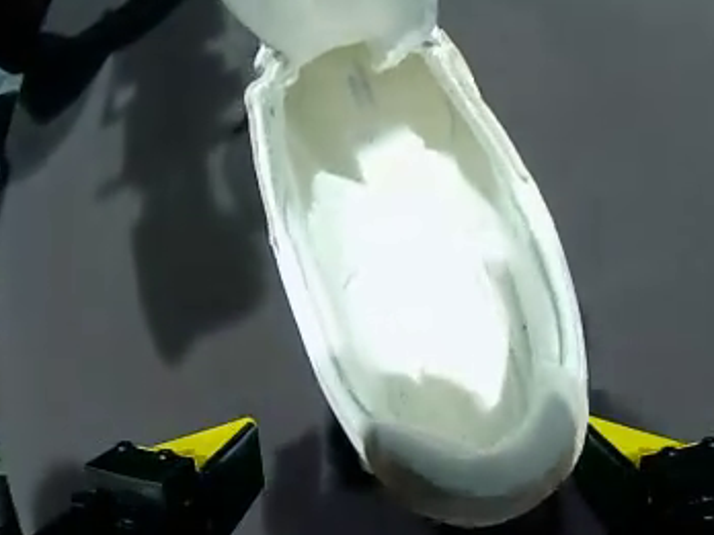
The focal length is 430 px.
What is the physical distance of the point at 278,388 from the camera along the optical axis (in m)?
0.206

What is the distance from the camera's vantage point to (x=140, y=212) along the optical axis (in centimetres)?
25.9

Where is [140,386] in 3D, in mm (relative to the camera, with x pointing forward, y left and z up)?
(222, 126, -67)

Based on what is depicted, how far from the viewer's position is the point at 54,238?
0.273m

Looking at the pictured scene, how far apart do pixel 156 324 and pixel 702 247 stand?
309 millimetres

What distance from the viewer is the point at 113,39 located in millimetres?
345

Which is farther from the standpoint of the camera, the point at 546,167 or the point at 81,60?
the point at 81,60

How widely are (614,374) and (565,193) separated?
9.7cm

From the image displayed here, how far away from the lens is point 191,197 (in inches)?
9.96

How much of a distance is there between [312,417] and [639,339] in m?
0.163

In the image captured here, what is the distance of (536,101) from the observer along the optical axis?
22.8 cm

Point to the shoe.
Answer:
(409, 253)

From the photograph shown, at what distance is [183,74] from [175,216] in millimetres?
127

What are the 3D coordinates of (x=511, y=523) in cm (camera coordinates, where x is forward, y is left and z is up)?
(16.4, -6.7, -11.8)

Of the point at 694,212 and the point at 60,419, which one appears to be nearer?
the point at 694,212

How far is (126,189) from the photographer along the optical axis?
0.882 feet

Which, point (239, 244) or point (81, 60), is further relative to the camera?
point (81, 60)

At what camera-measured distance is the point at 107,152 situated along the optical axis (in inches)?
11.28
